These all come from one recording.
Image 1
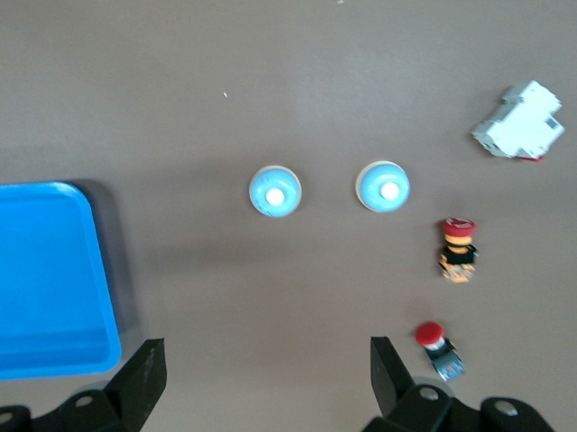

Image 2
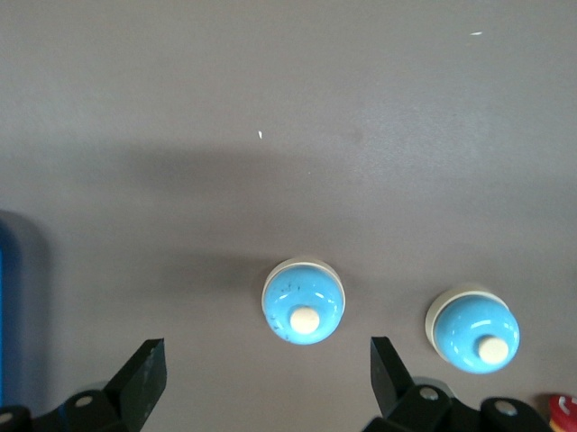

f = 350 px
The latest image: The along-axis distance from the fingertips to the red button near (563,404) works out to 4 inches.
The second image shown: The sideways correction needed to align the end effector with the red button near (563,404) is 9 inches to the right.
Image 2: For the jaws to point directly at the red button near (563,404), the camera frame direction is down.
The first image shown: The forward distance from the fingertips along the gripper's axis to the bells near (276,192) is 10 inches.
